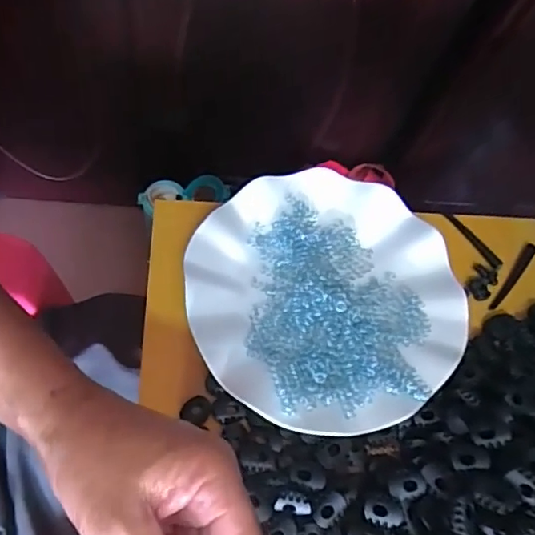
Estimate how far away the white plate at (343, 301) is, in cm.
36.9
